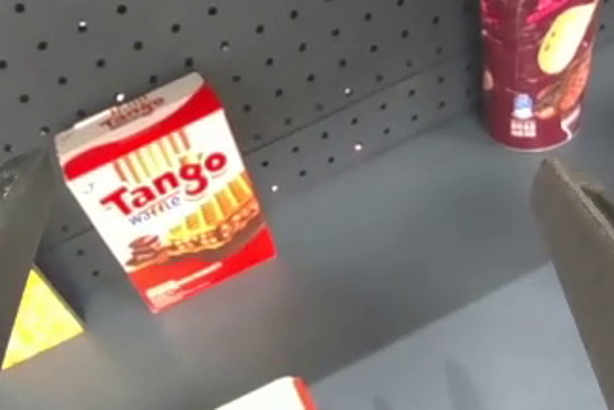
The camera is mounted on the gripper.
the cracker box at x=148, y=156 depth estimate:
34.7 centimetres.
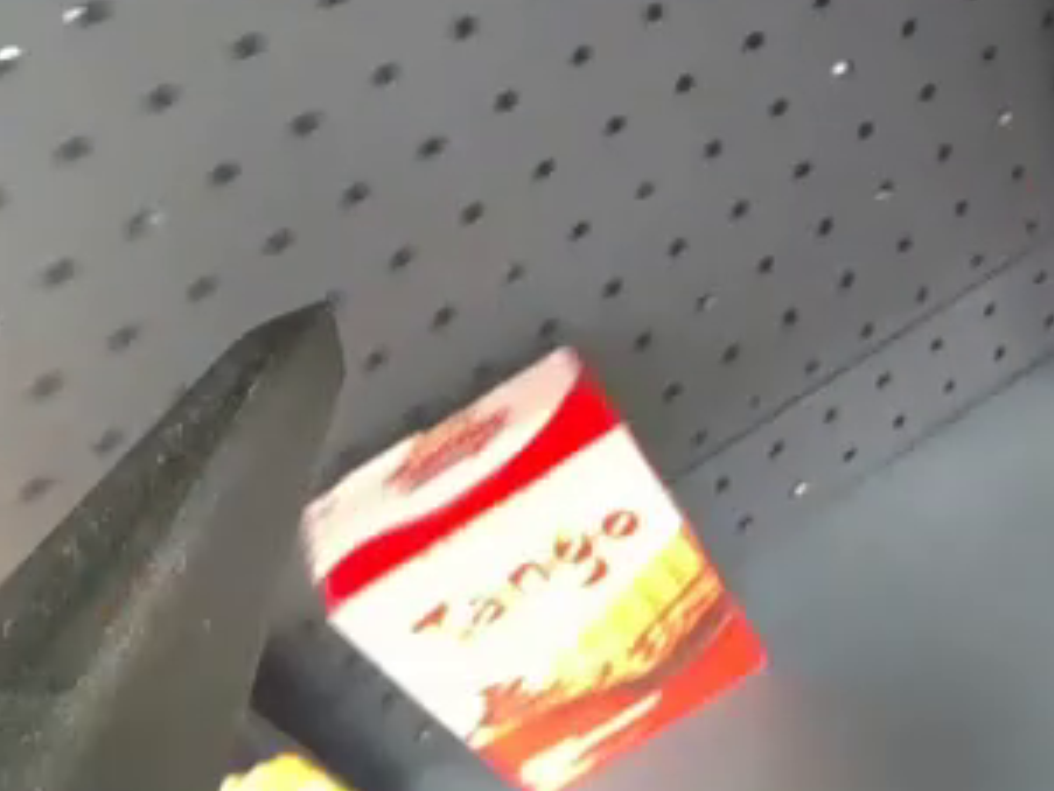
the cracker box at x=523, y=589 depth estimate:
34.3 centimetres.
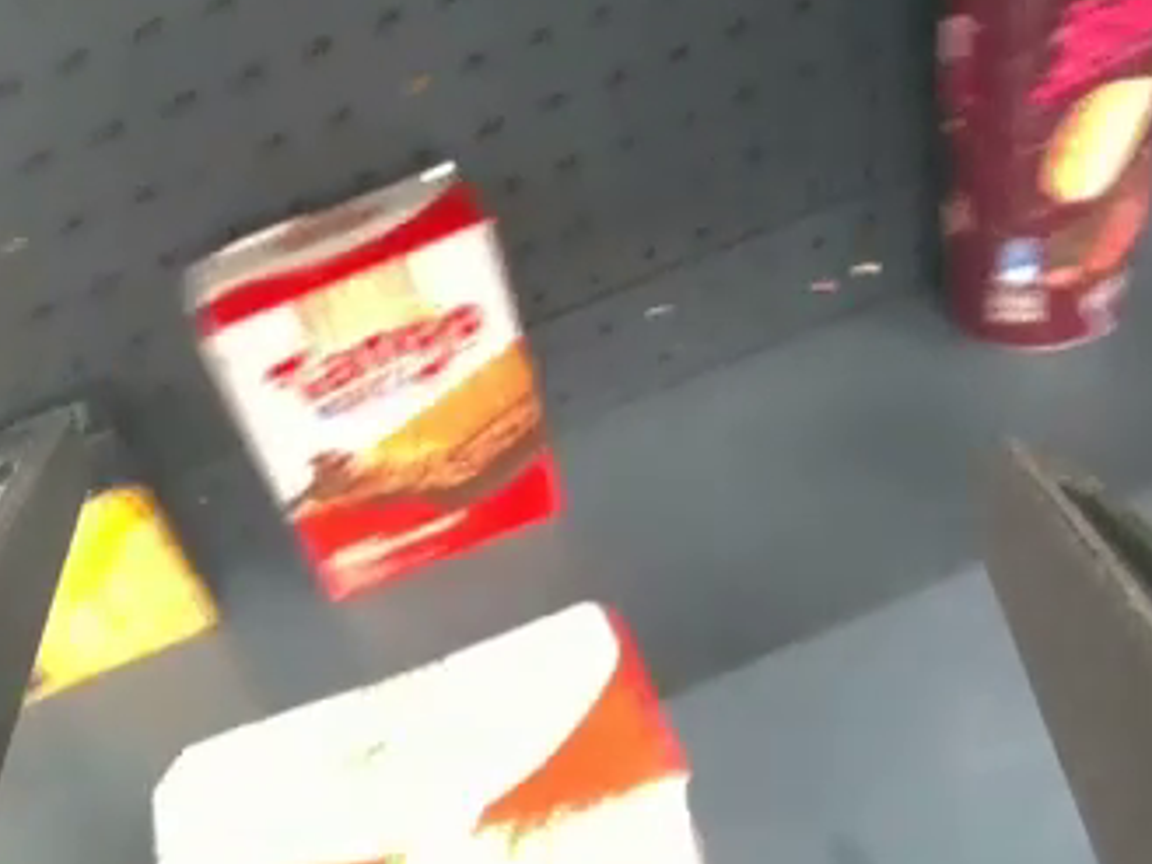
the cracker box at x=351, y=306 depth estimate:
37.1 centimetres.
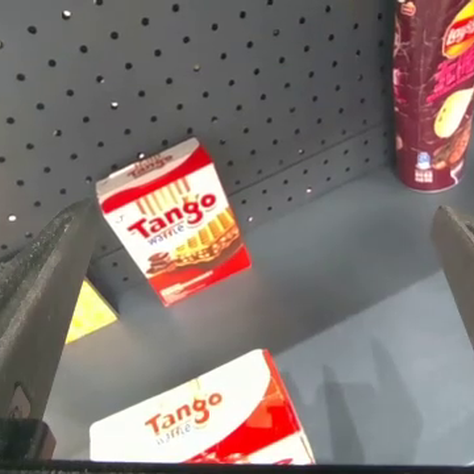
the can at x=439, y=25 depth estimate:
32.4 centimetres.
